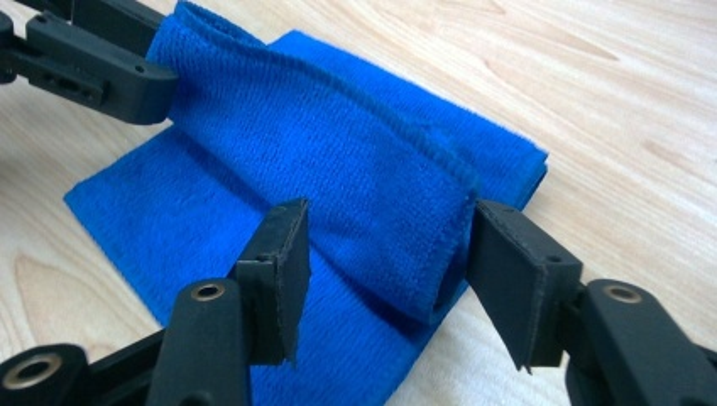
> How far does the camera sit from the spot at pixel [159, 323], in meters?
Roughly 0.132 meters.
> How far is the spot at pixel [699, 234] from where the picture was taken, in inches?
About 6.0 inches.
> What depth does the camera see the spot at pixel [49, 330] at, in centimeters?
Somewhere near 13.7 centimeters.
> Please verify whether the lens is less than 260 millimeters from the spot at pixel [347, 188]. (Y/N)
Y.
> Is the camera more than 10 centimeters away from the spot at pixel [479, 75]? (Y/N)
Y.
